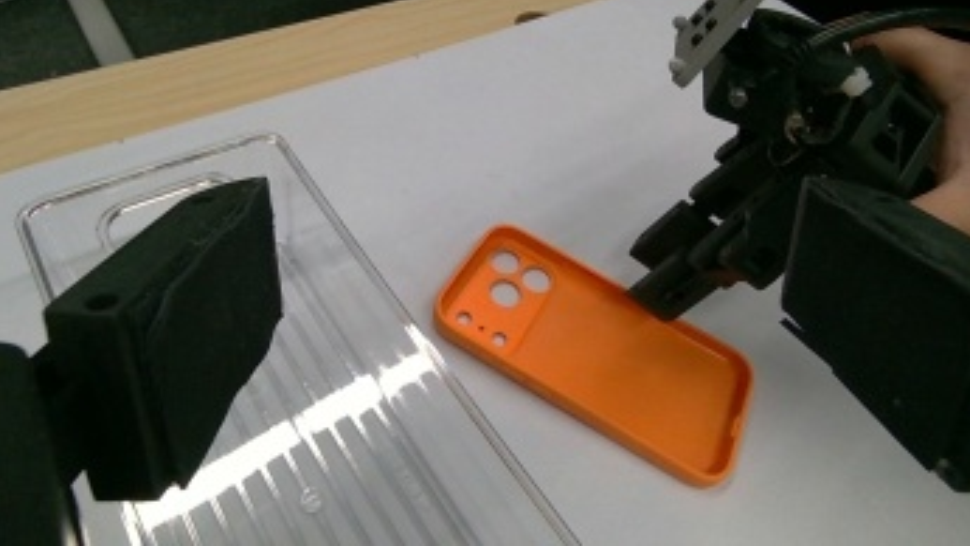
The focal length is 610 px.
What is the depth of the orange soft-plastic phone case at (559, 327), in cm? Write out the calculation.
Physical size ≈ 15.6 cm
Edge pixels: (460, 270), (742, 434)
Apparent size = √((742 - 460)² + (434 - 270)²) = 326 px
Depth = focal length × physical size / apparent size = 610 × 15.6 / 326 = 29.2 cm
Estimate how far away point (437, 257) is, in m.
0.33
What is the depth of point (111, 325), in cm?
6.0
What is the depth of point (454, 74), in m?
0.44
